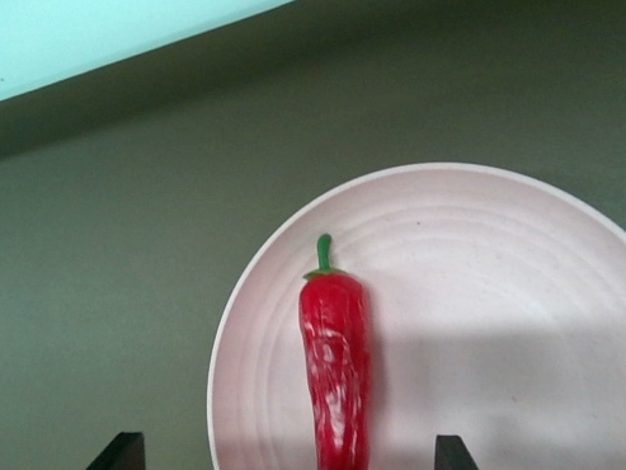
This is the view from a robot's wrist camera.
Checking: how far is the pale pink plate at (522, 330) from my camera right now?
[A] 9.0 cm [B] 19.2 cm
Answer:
B
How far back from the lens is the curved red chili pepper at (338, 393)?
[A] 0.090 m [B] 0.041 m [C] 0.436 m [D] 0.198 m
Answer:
D
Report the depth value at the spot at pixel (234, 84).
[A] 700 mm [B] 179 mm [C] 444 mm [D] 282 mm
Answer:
D
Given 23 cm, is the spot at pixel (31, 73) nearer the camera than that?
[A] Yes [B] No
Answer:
B
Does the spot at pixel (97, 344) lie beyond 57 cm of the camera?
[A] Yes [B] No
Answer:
B
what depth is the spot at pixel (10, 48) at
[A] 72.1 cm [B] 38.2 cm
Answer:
B
